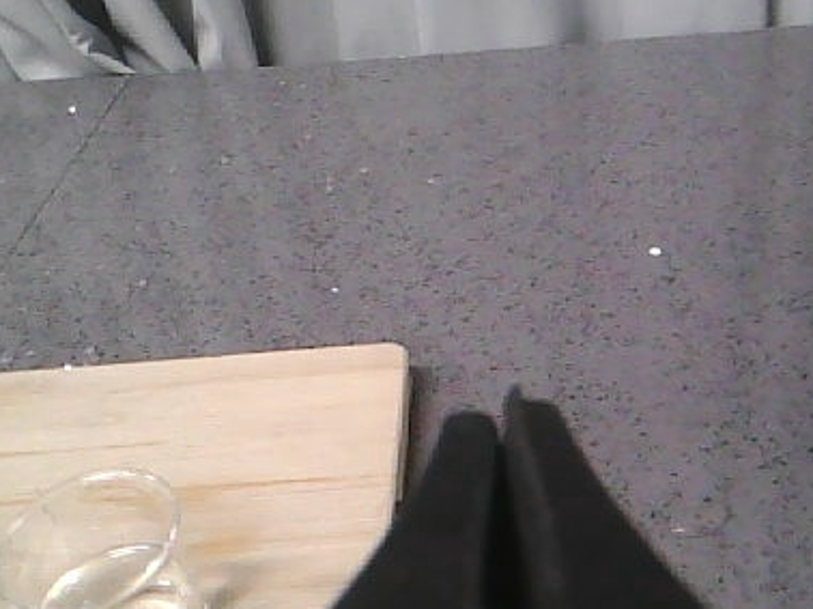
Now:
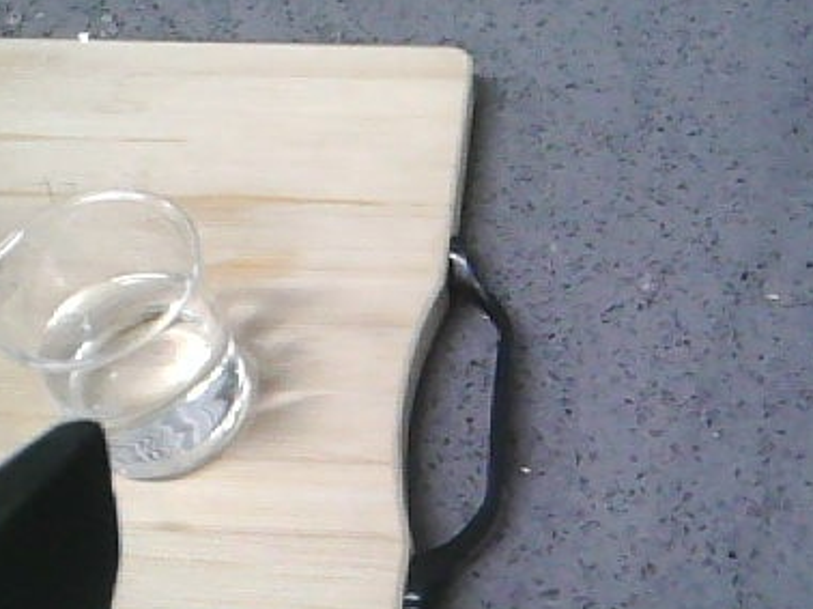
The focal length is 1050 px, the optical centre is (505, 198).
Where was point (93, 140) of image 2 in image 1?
[78, 451]
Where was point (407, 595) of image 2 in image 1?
out of view
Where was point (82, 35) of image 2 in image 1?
[67, 365]
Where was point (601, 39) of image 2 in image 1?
[517, 328]
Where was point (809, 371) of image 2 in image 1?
[715, 591]
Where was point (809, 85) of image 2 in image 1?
[694, 350]
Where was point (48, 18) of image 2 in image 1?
[37, 354]
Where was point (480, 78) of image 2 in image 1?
[416, 368]
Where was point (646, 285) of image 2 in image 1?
hidden
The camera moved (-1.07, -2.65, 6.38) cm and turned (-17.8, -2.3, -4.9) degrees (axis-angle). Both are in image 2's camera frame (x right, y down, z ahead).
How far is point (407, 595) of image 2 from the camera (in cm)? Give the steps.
In image 1: out of view, so can't triangulate
Depth ≈ 24.8 cm
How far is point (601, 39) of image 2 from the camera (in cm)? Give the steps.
In image 1: (517, 328)
Lens distortion: small
With the camera's turn undone = (517, 328) rotated by (17.8, 2.3, 4.9) degrees = (563, 2)
Parallax in x = 563 − 601 = -38 px
Pixels from centre = 563 − 505 = 58 px
Depth = (focal length × move right − pixels from centre × move ahead) / parallax = (1050 × (-1.07) − 58 × 6.38) / (-38) = (-1123.5 − 370.04) / (-38) = -1493.54 / (-38) = 39.3 cm
